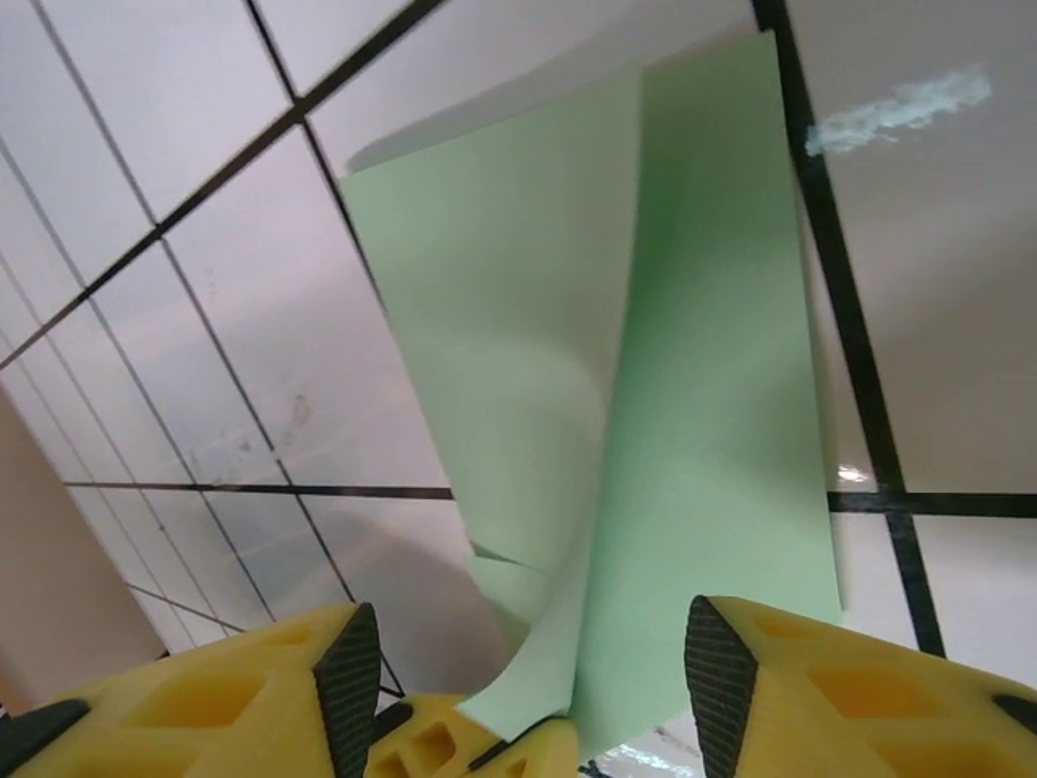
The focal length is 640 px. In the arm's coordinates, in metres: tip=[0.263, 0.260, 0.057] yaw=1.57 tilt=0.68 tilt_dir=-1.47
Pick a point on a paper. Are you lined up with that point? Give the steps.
Paper: pixel (648, 423)
Going straight down, the gripper lands at: (676, 479)
Error right in the picture ≈ -0.006 m
Error up in the picture ≈ 0.010 m
Picture right, in the arm's axes = (cos(yaw), sin(yaw)) = (cos(1.57), sin(1.57)) = (0.001, 1.000)
Picture up, in the arm's axes = (-sin(yaw), cos(yaw)) = (-1.000, 0.001)
Move = error right × picture right + error up × picture up = -0.006 × (0.001, 1.000) + 0.010 × (-1.000, 0.001) = (-0.010, -0.006) m
New position = tip + move = (0.263, 0.260) + (-0.010, -0.006) = (0.253, 0.254) m
Length of the move = √((-0.010)² + (-0.006)²) = 0.012 m
Lined up (within 0.02 m)? 0.012 < 0.02, so yes
